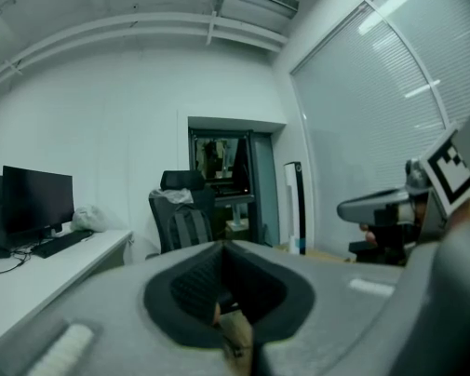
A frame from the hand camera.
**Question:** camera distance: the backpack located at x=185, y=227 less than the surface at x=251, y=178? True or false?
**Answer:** true

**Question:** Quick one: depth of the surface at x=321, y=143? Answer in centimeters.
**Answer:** It's roughly 125.8 centimeters from the lens.

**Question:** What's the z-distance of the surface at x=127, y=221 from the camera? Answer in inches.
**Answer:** The depth is 39.7 inches.

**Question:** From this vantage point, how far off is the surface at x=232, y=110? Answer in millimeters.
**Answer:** Looks like 1340 millimeters.

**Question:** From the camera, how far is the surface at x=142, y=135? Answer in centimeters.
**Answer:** It's about 104.4 centimeters away.

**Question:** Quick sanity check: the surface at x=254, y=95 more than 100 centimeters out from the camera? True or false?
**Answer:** true

